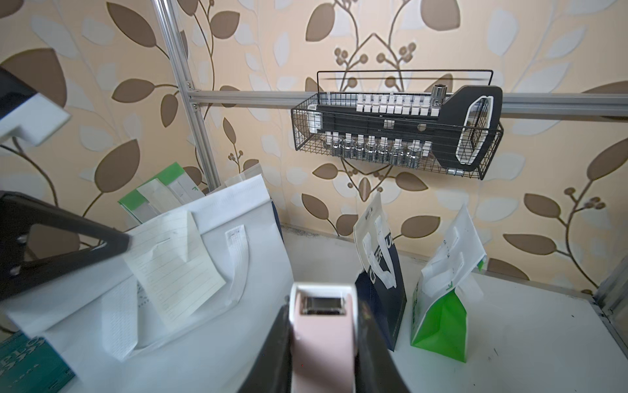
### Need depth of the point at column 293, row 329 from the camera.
0.072m

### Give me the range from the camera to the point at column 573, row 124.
0.434m

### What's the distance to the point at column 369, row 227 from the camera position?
0.401m

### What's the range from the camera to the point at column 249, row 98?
0.660m

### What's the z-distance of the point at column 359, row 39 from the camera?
0.507m

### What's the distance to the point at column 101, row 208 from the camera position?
0.571m

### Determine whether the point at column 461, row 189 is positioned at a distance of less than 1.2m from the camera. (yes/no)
Yes

